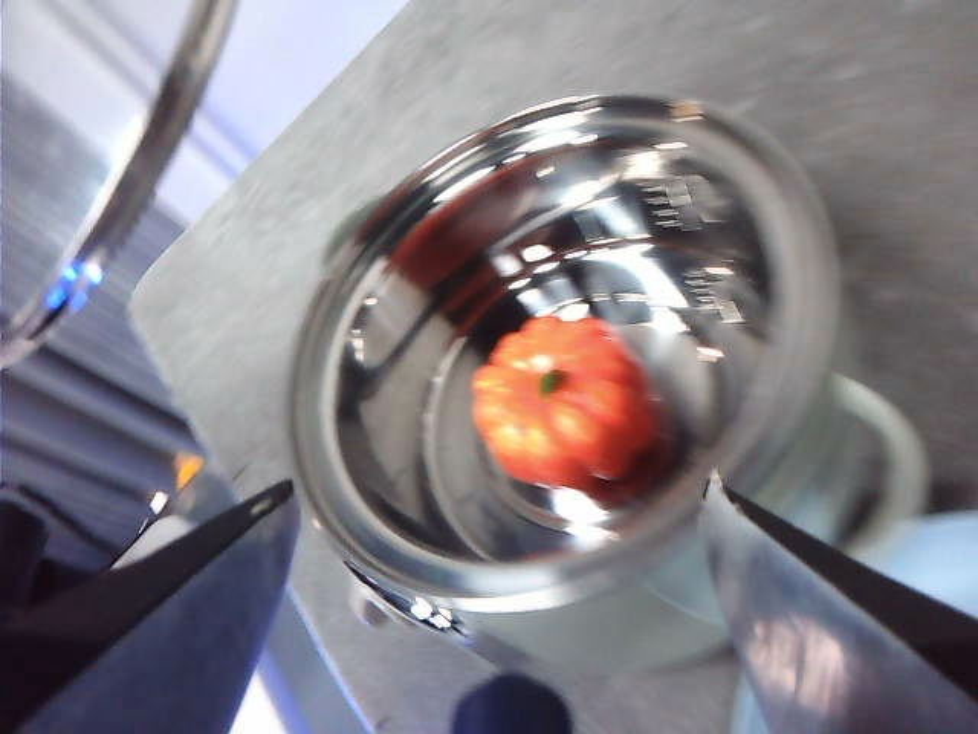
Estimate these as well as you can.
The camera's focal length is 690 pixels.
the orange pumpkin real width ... 75 millimeters
